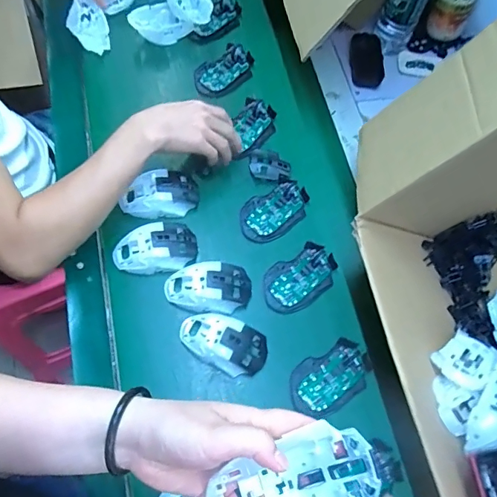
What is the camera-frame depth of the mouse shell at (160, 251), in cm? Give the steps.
Edge pixels: (112, 253), (197, 243)
Real size parallel to the image plane ≈ 12.0 cm
Size in pixels = √((197 − 112)² + (253 − 243)²) = 86 px
Focal length ≈ 430 px
Distance = focal length × real size ÷ size in pixels = 430 × 12.0 ÷ 86 = 60.0 cm
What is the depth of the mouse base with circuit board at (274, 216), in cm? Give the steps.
Edge pixels: (241, 231), (309, 195)
Real size parallel to the image plane ≈ 11.4 cm
Size in pixels = √((309 − 241)² + (231 − 195)²) = 77 px
Distance = focal length × real size ÷ size in pixels = 430 × 11.4 ÷ 77 = 63.7 cm
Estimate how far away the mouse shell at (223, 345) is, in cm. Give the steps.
Edge pixels: (183, 321), (265, 364)
Real size parallel to the image plane ≈ 12.1 cm
Size in pixels = √((265 − 183)² + (364 − 321)²) = 93 px
Distance = focal length × real size ÷ size in pixels = 430 × 12.1 ÷ 93 = 55.9 cm
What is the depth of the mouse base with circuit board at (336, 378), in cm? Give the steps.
Edge pixels: (293, 403), (367, 354)
Real size parallel to the image plane ≈ 11.5 cm
Size in pixels = √((367 − 293)² + (403 − 354)²) = 89 px
Distance = focal length × real size ÷ size in pixels = 430 × 11.5 ÷ 89 = 55.6 cm
